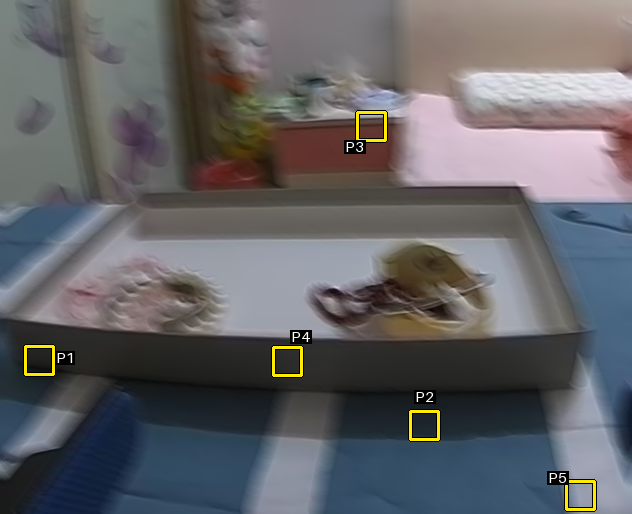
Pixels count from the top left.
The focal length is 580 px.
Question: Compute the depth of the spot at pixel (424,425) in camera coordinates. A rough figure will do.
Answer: ~261mm

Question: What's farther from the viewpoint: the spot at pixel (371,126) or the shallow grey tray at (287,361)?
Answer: the spot at pixel (371,126)

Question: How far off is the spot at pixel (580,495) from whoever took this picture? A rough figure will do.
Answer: ~206mm

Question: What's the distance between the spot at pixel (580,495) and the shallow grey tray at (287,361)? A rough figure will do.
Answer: ~150mm

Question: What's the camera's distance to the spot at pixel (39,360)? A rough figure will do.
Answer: ~319mm

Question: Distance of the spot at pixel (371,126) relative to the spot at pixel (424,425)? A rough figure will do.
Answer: ~1828mm

